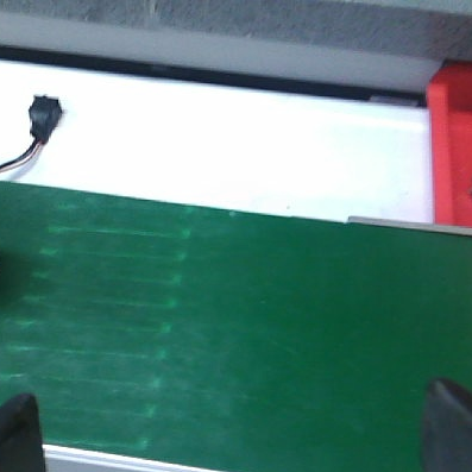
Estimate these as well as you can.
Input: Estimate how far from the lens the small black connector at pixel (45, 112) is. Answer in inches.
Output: 18.0 in.
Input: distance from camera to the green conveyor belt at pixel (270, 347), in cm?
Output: That's 29.9 cm.
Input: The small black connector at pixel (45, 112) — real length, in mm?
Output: That's around 35 mm.
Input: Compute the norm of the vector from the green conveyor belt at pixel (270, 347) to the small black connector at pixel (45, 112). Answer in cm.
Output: 28.3 cm or so.
